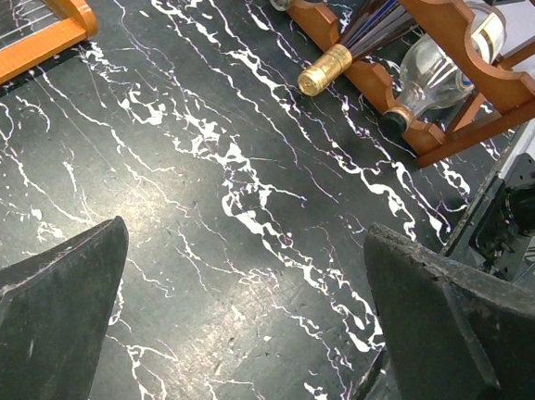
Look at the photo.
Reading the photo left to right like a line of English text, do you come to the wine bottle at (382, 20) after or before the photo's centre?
after
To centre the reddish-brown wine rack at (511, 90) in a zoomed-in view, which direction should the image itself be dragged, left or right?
left
